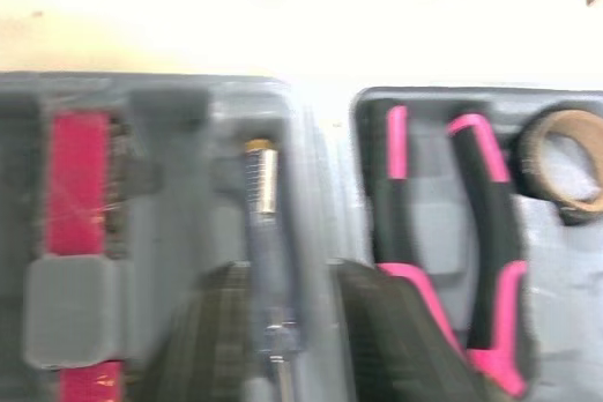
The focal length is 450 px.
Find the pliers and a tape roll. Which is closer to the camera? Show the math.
Pliers: at (500, 341), depth ~ 13.3 cm
Tape roll: at (582, 126), depth ~ 15.4 cm
Compare the depths: 13.3 < 15.4
Closer: pliers
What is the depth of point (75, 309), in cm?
12.3
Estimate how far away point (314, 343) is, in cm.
12.6
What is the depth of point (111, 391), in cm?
12.0
